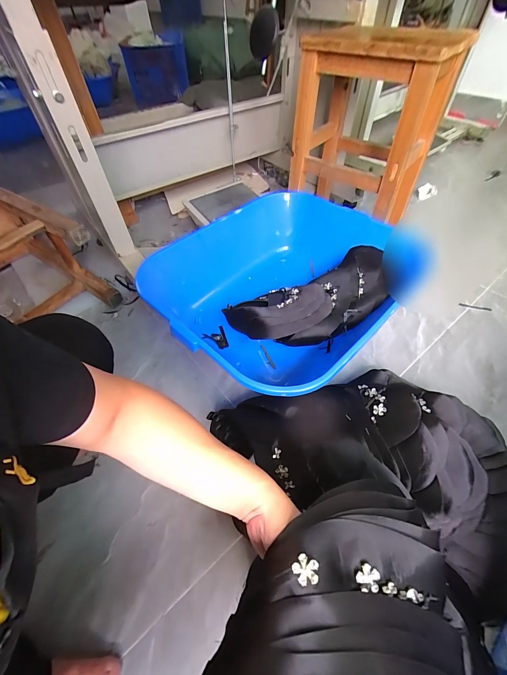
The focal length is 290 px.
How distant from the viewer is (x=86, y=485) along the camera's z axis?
551 mm

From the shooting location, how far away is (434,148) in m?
1.278

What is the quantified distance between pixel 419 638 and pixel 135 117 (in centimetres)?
186.5

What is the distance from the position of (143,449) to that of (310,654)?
8.36 inches

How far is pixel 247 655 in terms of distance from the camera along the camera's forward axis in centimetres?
20.5

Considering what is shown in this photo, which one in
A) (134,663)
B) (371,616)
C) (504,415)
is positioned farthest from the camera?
(504,415)

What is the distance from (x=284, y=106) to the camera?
102.2cm

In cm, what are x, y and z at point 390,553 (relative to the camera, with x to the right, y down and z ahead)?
(11.7, 18.4, 24.9)

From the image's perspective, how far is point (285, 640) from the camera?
202 millimetres

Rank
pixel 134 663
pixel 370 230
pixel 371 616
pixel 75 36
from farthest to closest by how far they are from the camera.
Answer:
pixel 75 36
pixel 370 230
pixel 134 663
pixel 371 616

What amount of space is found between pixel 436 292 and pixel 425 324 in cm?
11.0

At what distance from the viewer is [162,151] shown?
103.8cm

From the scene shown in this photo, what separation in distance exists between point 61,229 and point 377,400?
726mm

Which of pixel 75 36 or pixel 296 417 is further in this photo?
pixel 75 36

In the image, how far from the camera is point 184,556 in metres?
0.484

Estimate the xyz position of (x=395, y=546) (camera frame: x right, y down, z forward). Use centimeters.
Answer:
(12.2, 18.0, 25.1)

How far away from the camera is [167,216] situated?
43.48 inches

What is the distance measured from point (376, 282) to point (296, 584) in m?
0.613

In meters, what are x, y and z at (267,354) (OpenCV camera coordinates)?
(0.035, 0.042, 0.719)

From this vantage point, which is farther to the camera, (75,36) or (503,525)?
(75,36)

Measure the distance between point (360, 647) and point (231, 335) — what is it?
2.041 feet

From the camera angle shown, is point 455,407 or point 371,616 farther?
point 455,407

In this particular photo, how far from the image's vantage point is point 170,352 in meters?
0.742
